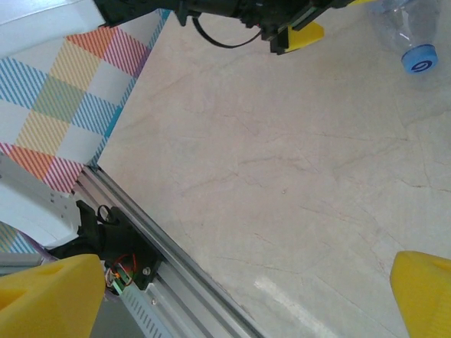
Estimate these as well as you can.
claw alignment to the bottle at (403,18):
Right 6.8in, up 2.5in.
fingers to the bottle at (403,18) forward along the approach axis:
11.3in.
